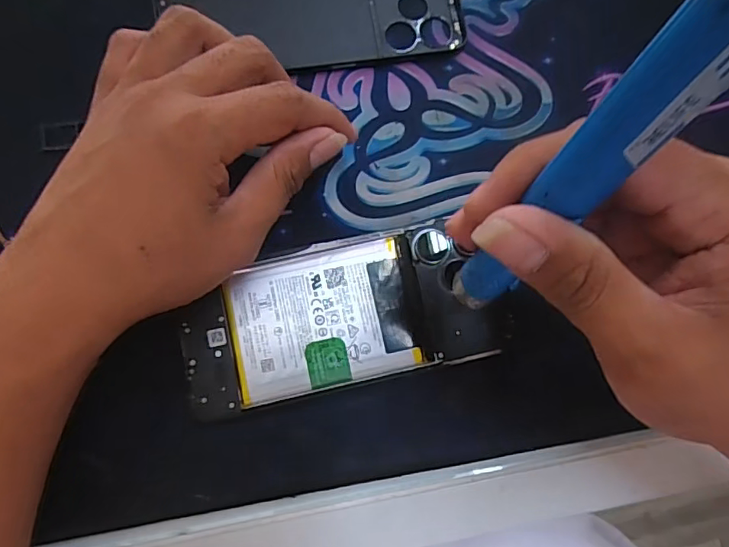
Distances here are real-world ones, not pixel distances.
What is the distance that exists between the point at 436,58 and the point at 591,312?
193 millimetres

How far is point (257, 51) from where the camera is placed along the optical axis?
21.8 centimetres

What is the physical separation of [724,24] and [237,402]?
0.741ft

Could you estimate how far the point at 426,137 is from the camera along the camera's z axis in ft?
0.94

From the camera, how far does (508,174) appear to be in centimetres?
16.4

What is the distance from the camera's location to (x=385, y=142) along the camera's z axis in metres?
0.28

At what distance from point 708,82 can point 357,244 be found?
0.581 ft

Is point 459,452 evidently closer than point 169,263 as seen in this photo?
No

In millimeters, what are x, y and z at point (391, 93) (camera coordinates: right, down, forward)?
(15, -99, 288)

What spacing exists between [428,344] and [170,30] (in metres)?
0.18

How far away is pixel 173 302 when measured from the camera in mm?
222

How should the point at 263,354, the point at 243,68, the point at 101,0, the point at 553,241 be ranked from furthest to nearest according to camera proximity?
the point at 101,0
the point at 263,354
the point at 243,68
the point at 553,241

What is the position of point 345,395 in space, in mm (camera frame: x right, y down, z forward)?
(-9, 60, 257)

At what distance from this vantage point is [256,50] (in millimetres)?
218

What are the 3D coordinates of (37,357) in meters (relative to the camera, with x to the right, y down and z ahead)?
(-0.118, 0.030, 0.189)

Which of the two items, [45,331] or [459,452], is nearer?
[45,331]

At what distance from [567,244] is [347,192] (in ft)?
0.49

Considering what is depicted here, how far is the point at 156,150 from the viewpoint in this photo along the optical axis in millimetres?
190

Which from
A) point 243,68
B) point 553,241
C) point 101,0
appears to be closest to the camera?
point 553,241

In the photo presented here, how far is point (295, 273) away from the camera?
0.853 ft

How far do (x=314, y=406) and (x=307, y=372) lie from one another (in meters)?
0.02

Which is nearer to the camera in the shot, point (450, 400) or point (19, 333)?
point (19, 333)

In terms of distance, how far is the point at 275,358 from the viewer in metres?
0.25
